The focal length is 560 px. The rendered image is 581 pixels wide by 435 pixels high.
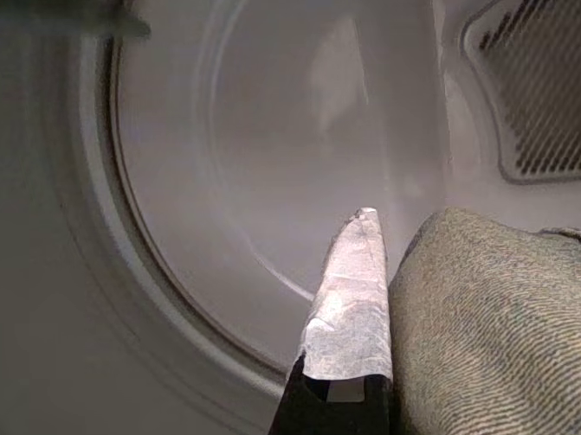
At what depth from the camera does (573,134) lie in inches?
20.94

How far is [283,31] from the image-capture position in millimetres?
565

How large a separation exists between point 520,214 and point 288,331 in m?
0.296

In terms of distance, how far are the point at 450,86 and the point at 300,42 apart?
154mm

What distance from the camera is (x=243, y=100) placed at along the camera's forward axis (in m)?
0.595

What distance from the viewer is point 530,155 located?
1.848 feet

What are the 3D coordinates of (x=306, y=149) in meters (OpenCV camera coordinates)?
(0.018, -0.072, 0.608)

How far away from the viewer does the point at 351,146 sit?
0.598m

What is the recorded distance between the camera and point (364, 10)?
0.538 meters

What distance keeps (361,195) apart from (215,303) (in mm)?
206

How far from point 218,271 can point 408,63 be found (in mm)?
307

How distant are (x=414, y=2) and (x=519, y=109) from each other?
14.6cm

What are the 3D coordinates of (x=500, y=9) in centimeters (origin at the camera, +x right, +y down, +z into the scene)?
(19.3, -19.2, 50.7)

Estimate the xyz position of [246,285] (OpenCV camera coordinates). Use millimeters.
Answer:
(-50, 80, 660)

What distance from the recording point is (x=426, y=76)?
1.820 ft

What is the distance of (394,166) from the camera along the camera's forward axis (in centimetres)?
60.4

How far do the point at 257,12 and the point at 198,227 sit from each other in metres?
0.235

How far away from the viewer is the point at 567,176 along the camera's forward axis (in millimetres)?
556
